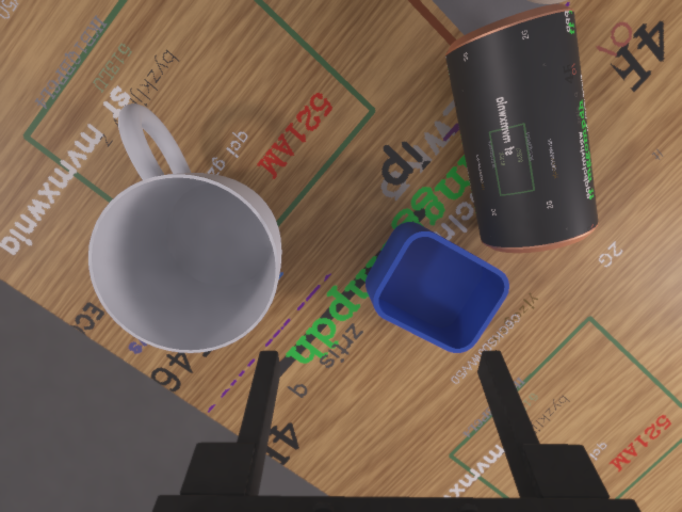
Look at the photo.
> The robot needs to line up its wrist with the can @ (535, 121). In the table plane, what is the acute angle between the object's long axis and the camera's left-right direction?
74°.
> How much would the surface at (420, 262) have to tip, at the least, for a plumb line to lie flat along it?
90°.
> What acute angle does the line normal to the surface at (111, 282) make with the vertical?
89°.
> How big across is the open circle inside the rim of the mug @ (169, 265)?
3.3 inches.
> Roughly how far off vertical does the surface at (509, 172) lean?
49°.
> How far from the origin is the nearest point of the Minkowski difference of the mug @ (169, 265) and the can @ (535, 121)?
4.7 inches.
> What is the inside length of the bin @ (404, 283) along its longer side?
2.8 inches.
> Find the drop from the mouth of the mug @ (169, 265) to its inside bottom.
3.2 inches.
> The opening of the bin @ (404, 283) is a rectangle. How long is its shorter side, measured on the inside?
2.2 inches.
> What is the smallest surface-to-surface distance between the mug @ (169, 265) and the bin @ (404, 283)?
2.4 inches.
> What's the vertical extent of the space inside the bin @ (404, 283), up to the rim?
1.3 inches.
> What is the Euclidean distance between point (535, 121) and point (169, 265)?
9.0 inches.
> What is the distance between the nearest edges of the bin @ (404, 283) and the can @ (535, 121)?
0.3 inches.
